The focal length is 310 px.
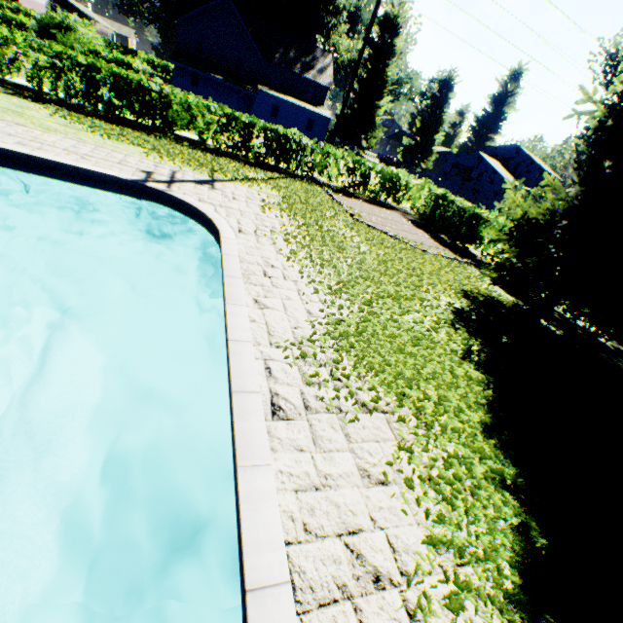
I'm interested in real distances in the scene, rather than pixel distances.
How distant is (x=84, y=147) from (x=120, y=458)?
8.34 meters

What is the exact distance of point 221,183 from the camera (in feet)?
33.2

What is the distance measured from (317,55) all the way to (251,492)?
57865 millimetres

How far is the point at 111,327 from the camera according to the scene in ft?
24.5

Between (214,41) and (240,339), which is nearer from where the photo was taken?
(240,339)

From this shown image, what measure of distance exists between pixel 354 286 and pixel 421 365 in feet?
7.77

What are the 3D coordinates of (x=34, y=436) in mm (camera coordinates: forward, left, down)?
(4871, 4331, 1956)

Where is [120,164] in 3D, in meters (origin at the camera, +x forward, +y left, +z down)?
(8.39, 5.15, -3.97)

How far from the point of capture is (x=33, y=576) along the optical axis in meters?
3.60

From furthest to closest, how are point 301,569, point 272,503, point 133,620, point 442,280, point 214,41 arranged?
point 214,41, point 442,280, point 133,620, point 272,503, point 301,569

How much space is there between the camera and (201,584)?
3865 mm

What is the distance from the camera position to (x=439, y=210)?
1538 centimetres

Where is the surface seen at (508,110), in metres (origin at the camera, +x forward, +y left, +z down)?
(68.06, -43.07, -43.92)

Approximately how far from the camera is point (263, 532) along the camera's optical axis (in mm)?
2320

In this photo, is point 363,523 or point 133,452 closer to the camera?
point 363,523

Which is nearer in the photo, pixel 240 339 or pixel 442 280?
pixel 240 339

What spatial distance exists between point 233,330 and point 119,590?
335 centimetres

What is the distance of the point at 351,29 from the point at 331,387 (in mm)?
92454

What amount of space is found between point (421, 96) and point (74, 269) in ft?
289

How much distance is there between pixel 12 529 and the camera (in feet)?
12.7

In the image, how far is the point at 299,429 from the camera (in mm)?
3232

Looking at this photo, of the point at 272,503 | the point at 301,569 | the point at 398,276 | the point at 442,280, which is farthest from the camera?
the point at 442,280

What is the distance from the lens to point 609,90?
6648 millimetres
